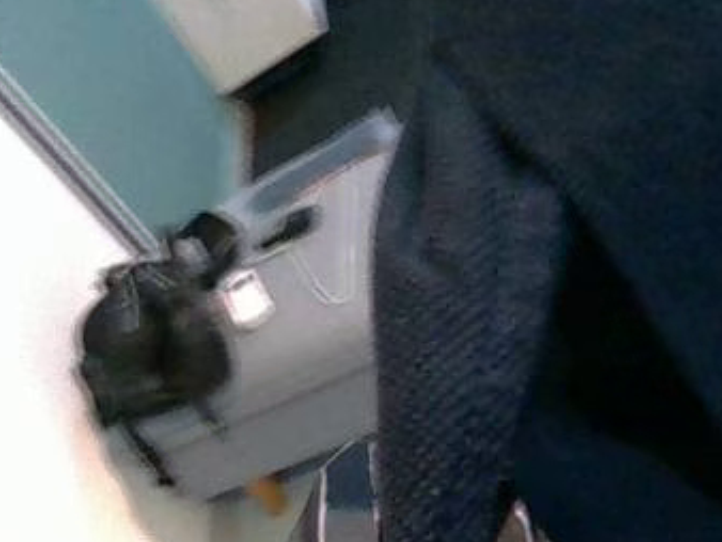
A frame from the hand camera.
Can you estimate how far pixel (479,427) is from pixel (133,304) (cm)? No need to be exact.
109
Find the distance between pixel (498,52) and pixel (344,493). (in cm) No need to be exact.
4
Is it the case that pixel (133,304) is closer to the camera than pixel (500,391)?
No
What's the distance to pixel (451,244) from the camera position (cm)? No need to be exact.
8
